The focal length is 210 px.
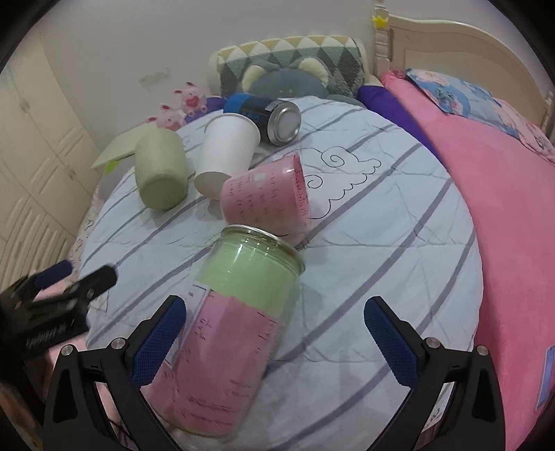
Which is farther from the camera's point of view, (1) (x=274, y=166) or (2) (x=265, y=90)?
(2) (x=265, y=90)

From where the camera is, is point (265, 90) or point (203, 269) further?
point (265, 90)

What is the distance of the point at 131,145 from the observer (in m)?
1.018

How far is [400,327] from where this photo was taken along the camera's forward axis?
0.075m

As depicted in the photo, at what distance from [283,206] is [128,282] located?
0.189m

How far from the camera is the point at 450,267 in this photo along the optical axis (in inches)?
5.66

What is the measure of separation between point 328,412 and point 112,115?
6.280ft

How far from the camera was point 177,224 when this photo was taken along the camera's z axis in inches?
9.02

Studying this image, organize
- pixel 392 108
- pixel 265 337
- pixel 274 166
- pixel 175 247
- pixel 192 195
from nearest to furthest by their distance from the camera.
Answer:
pixel 265 337
pixel 274 166
pixel 175 247
pixel 192 195
pixel 392 108

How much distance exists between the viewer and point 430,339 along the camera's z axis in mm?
62

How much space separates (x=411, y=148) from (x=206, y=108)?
80.1 centimetres

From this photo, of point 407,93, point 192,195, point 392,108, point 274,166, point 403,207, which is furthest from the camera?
point 407,93

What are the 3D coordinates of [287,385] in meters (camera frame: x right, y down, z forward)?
(0.010, 0.107, 0.128)

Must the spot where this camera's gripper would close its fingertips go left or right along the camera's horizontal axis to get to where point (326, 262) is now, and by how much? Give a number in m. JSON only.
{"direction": "right", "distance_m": 0.043}

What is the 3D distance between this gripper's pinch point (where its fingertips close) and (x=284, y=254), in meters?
0.027

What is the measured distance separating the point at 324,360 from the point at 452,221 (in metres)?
0.188

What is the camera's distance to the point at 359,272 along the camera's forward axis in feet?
0.535

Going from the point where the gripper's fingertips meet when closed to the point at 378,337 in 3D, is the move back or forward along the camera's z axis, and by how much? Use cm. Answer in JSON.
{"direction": "back", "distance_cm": 4.0}

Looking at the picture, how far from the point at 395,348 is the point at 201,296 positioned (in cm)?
10.2

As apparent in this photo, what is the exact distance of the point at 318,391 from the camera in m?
0.121

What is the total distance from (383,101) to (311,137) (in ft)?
1.905

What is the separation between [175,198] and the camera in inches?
9.30

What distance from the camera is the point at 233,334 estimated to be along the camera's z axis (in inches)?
4.15

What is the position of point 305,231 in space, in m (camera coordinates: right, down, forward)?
(0.029, -0.005, 0.195)

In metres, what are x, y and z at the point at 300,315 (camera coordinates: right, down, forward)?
(0.020, 0.059, 0.156)

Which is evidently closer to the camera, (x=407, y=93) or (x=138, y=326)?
(x=138, y=326)

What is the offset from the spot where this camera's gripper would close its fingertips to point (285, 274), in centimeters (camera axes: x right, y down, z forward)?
(0.6, -1.4, 0.3)
